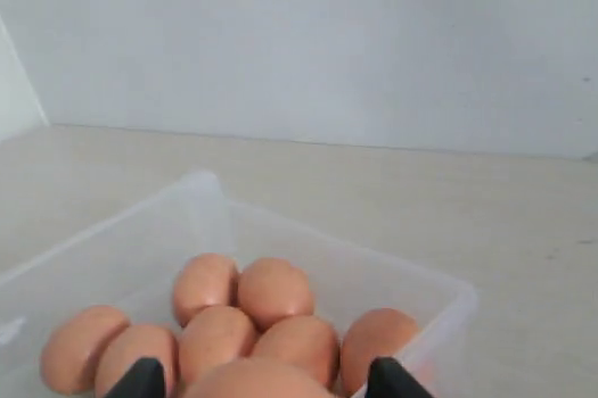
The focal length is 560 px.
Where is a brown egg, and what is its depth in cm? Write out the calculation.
Position in the image: (75, 346)
Edge pixels: (54, 390), (104, 305)
Size in the image = √((104 − 54)² + (390 − 305)²) = 99 px
Real size ≈ 5.5 cm
Depth = focal length × real size ÷ size in the image = 560 × 5.5 ÷ 99 = 31.1 cm
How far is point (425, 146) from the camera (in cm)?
53.4
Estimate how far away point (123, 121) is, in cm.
79.1
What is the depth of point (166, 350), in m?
0.302
